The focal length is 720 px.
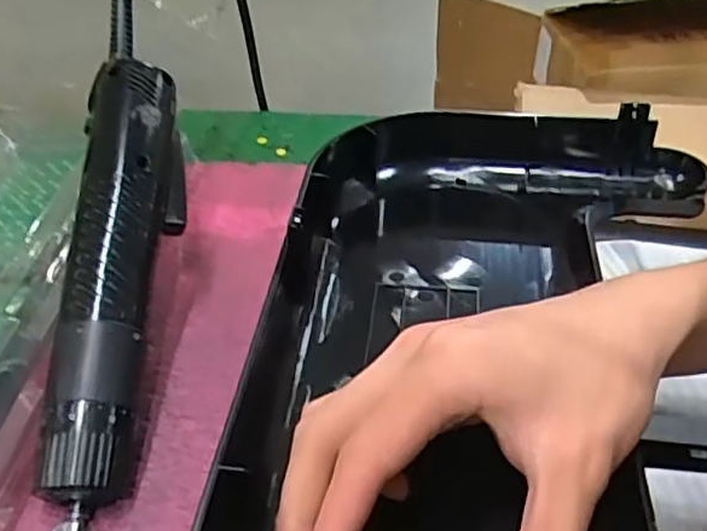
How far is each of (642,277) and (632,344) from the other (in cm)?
4.3

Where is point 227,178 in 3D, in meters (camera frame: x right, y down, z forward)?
(-0.076, -0.053, 0.440)

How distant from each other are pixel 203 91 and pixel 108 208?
1456mm

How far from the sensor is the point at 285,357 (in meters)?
0.33

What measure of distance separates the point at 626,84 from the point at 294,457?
101.0 cm

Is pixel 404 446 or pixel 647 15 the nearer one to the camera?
pixel 404 446

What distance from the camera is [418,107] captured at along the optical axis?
2709 mm

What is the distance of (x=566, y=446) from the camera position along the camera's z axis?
0.22 meters

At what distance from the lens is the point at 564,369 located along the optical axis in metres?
0.23

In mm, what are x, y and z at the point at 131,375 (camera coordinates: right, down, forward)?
(-85, 42, 278)

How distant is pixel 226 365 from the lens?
1.052 feet

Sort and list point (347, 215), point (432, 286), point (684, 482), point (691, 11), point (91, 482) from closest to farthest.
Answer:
1. point (91, 482)
2. point (432, 286)
3. point (347, 215)
4. point (684, 482)
5. point (691, 11)

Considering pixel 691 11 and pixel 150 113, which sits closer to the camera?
pixel 150 113

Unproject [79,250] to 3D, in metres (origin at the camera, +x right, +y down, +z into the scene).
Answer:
(-0.111, -0.006, 0.296)

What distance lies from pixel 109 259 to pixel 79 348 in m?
0.04

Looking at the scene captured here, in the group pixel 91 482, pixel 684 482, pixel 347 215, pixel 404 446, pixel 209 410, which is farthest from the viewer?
pixel 684 482

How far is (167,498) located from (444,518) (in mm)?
103

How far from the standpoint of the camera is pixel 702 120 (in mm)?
1081

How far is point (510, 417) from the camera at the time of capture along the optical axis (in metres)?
0.22

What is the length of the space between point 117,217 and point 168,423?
87 millimetres

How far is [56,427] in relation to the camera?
26.2cm

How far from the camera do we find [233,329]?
0.34m
